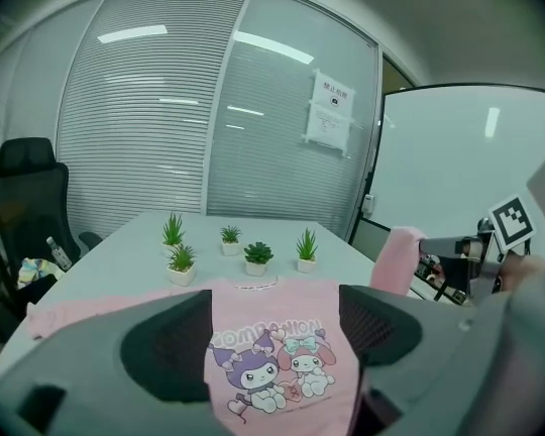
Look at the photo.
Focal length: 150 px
Query: Along the viewing direction, how far away is the spot at pixel (251, 205), in cm?
Result: 89.6 cm.
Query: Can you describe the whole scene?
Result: A pink long-sleeved shirt with two cartoon characters on it lies on a light-coloured table, with dark gripper jaws in the foreground and another gripper holding a sleeve at the right. Four small green plants in white pots stand farther back on the table. Behind it are glass panels with blinds, a whiteboard on the right and a black office chair on the left.
Query: Give me the range from the camera to the table at (334, 250). (in cm)
Result: 60.6 cm.
Query: What depth does the camera see the spot at pixel (144, 157) at, in cm?
Result: 63.2 cm.
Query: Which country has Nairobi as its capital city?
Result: Nairobi is the capital of Kenya.
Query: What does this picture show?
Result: A gripper's-eye view of a pink cartoon-print shirt laid out on a pale table with small potted plants behind it.
